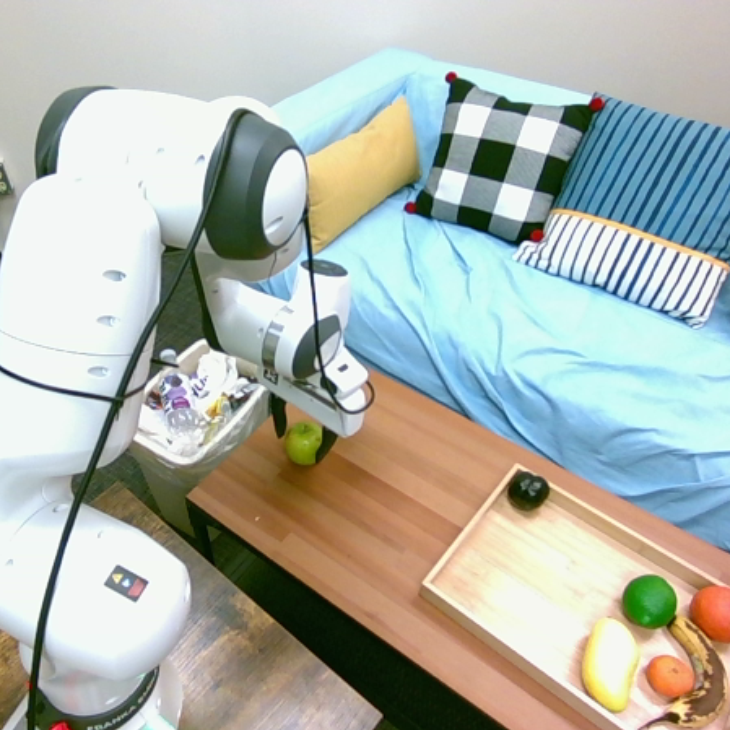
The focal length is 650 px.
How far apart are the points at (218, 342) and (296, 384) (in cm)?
19.6
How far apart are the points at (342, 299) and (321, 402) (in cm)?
18.3
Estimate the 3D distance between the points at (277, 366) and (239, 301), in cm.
9.9
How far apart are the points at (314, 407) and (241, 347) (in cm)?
20.8
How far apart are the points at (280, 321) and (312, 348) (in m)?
0.058
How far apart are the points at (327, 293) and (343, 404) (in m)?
0.179
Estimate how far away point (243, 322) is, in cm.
85.0
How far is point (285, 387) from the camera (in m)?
1.045
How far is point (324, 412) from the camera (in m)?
1.006
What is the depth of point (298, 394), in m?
1.030
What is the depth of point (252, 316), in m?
0.849
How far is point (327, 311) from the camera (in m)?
0.861
